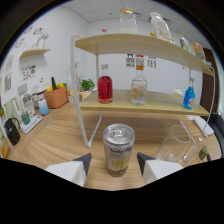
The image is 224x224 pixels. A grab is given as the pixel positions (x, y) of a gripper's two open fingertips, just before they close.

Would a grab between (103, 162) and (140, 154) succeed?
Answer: No

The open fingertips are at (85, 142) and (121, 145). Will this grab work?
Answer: No

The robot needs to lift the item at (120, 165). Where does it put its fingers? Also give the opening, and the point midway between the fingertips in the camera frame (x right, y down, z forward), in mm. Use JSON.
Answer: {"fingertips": [[98, 143], [137, 144]], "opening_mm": 74, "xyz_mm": [12, 59, 154]}

